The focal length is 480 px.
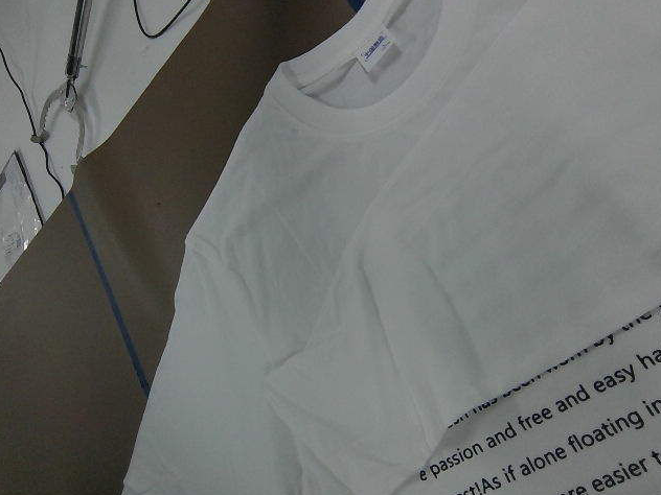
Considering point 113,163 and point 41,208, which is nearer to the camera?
point 113,163

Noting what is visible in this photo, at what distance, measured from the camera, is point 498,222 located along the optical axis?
31.7cm

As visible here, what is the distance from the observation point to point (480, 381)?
319mm

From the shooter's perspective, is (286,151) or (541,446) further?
(286,151)

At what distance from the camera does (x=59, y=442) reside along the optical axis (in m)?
0.592

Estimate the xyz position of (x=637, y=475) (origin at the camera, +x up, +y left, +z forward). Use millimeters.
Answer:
(-129, -173, 271)

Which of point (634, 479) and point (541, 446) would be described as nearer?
point (634, 479)

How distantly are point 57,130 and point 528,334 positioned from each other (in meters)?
0.806

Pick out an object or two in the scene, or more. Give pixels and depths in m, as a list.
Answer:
- collar [351, 91]: 0.381 m

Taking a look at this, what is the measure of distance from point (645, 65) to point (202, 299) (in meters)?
0.390

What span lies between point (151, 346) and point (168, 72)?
0.934 feet

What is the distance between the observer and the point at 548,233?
30.0cm

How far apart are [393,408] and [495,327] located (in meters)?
0.097

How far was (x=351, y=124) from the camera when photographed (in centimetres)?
38.0

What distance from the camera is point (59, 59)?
2.656ft

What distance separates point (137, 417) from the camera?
0.513 metres

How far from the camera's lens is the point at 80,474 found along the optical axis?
0.567 metres

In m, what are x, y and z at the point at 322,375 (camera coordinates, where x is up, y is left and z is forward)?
(-0.102, 0.006, 0.386)
